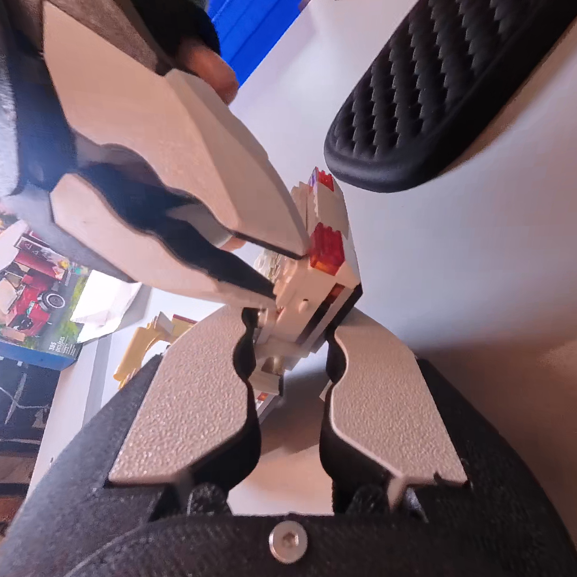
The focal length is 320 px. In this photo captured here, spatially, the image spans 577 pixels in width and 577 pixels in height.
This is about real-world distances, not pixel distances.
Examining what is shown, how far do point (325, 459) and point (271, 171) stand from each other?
0.254ft

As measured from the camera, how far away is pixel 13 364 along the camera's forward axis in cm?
179.9

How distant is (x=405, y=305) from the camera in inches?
7.09

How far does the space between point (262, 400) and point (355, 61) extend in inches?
13.44

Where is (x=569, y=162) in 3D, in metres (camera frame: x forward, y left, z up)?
(0.159, -0.135, 0.059)

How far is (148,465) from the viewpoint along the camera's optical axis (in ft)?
0.200

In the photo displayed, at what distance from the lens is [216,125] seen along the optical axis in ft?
0.288

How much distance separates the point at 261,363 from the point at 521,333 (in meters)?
0.115

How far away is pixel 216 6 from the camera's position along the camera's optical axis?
67.2cm

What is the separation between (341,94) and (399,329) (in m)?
0.259

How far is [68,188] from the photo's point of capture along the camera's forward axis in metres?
0.116

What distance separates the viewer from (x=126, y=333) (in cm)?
43.4

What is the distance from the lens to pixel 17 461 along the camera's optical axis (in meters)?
1.729

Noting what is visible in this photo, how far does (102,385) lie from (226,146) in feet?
1.420

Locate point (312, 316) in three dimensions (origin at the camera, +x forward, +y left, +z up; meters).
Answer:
(0.103, -0.008, -0.010)

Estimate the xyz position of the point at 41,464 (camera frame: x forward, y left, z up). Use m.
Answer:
(0.437, 0.357, -0.259)

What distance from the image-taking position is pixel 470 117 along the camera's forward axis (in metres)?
0.196
